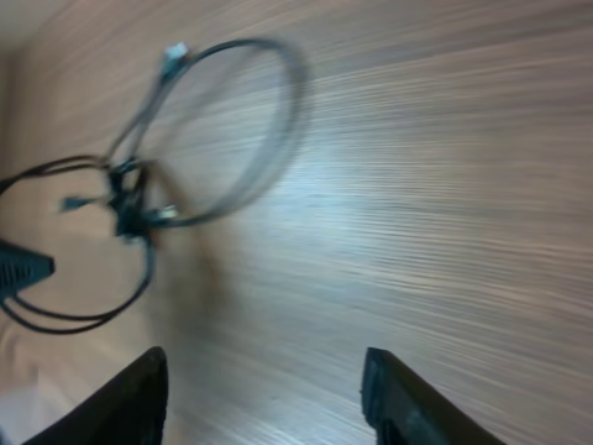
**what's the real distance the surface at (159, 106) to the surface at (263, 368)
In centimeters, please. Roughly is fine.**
31cm

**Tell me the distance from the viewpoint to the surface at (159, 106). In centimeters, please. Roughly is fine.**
45cm

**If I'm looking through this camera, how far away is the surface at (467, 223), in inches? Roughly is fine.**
9in

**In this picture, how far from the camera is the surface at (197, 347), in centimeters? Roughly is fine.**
38cm

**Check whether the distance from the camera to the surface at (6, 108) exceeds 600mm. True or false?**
true

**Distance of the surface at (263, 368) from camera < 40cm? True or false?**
true

